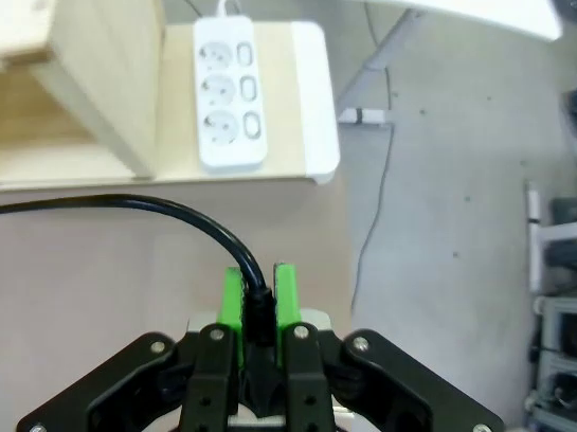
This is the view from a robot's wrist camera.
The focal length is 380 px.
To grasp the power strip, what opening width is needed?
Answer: Something like 7.0 cm.
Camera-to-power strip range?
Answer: Its depth is about 39.6 cm.
